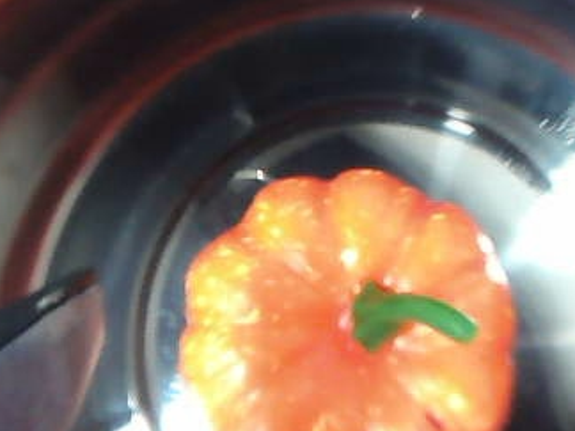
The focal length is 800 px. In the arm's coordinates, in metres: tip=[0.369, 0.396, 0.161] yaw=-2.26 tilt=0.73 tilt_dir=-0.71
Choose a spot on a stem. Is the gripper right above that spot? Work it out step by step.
Stem: pixel (382, 311)
Going straight down, the gripper lands at: (377, 318)
Offset right in the image ~ 0.000 m
Offset up in the image ~ 0.001 m
Image right, in the arm's axes = (cos(yaw), sin(yaw)) = (cos(-2.26), sin(-2.26)) = (-0.636, -0.772)
Image up, in the arm's axes = (-sin(yaw), cos(yaw)) = (0.772, -0.636)
Move = offset right * image right + offset up * image up = 0.000 * (-0.636, -0.772) + 0.001 * (0.772, -0.636) = (0.001, -0.001) m
Goal = tip + move = (0.369, 0.396) + (0.001, -0.001) = (0.370, 0.395) m
Length of the move = sqrt(0.001**2 + (-0.001)**2) = 0.001 m
Lined up (within 0.02 m)? 0.001 < 0.02, so yes
